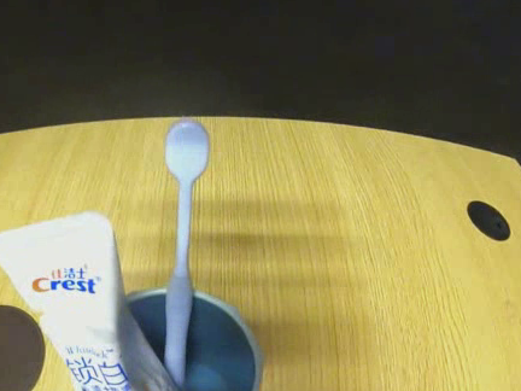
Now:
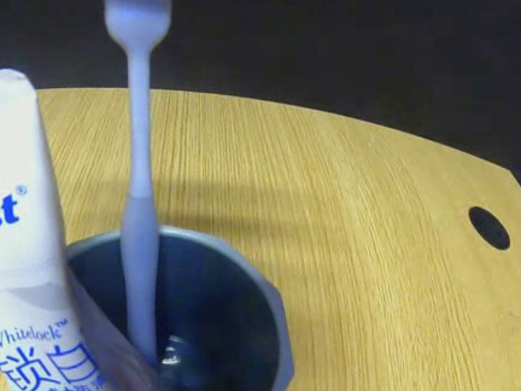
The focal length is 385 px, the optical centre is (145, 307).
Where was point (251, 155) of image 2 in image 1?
[257, 175]
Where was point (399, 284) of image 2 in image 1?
[391, 283]
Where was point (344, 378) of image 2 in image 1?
[337, 367]
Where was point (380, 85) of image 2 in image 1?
[375, 91]
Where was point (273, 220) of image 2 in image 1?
[275, 232]
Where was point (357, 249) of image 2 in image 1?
[352, 254]
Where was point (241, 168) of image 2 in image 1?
[249, 188]
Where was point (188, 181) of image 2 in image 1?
[203, 205]
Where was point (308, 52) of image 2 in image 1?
[302, 70]
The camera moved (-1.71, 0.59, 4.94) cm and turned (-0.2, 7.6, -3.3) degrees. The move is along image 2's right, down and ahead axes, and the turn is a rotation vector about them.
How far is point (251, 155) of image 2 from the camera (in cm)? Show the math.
Match in image 1: (257, 175)
Lens distortion: too large to triangulate
Depth ≈ 26.0 cm
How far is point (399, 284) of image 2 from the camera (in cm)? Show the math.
Match in image 1: (391, 283)
Lens distortion: too large to triangulate
Depth ≈ 20.5 cm
